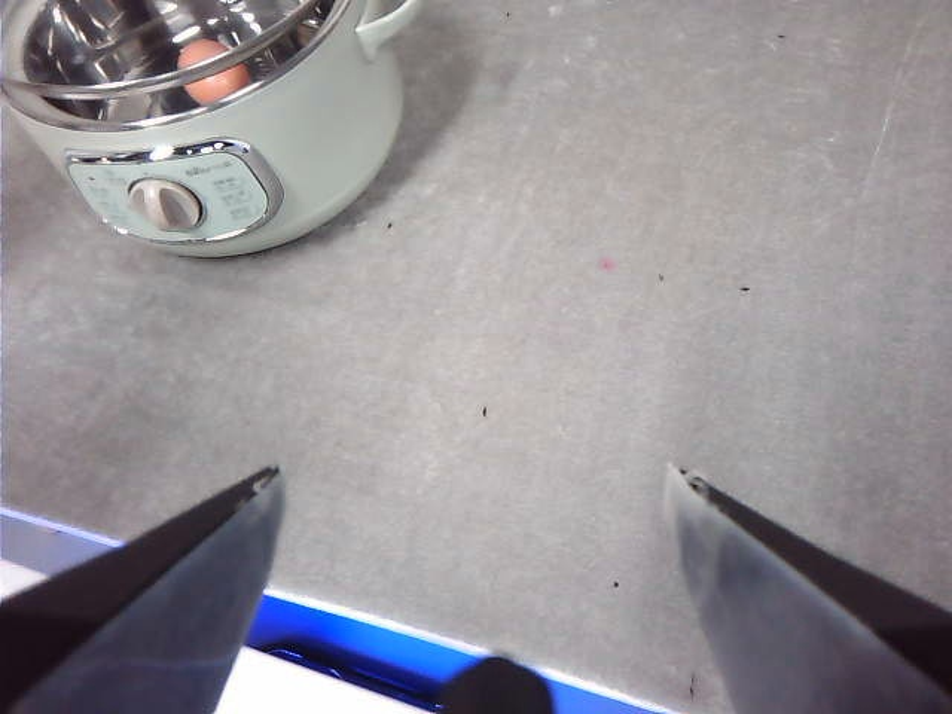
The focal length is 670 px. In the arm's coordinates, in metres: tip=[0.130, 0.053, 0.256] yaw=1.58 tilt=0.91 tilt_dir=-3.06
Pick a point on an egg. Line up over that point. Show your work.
Egg: pixel (219, 88)
Spot straight below the gripper: (524, 648)
Offset right in the picture ≈ -0.156 m
Offset up in the picture ≈ 0.260 m
Picture right, in the arm's axes = (cos(yaw), sin(yaw)) = (cos(1.58), sin(1.58)) = (-0.009, 1.000)
Picture up, in the arm's axes = (-sin(yaw), cos(yaw)) = (-1.000, -0.009)
Move = offset right · picture right + offset up · picture up = -0.156 · (-0.009, 1.000) + 0.260 · (-1.000, -0.009) = (-0.259, -0.158) m
New position = tip + move = (0.130, 0.053) + (-0.259, -0.158) = (-0.129, -0.105) m
Distance to move = √((-0.259)² + (-0.158)²) = 0.303 m
Lined up already (within 0.02 m)? 0.303 ≥ 0.02, so no
